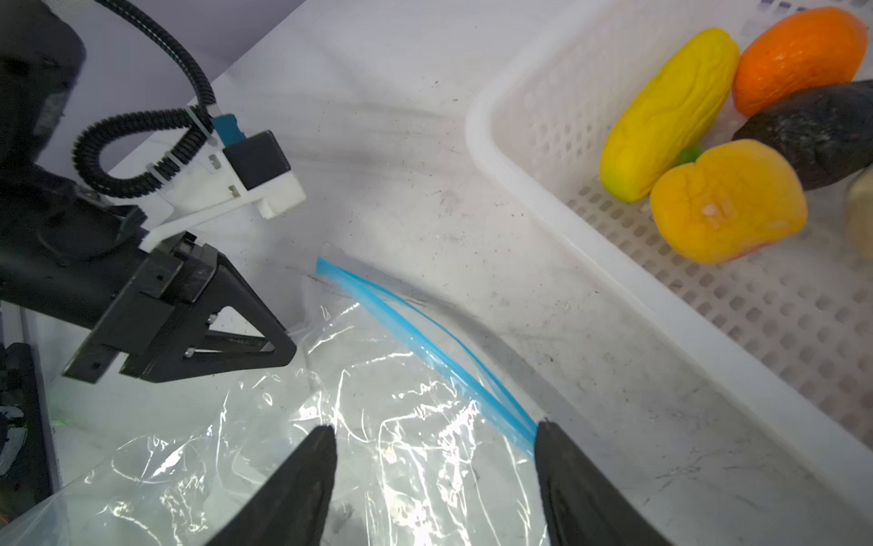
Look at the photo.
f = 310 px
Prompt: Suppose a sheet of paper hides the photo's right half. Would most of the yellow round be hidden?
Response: yes

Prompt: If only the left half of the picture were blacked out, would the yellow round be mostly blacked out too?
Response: no

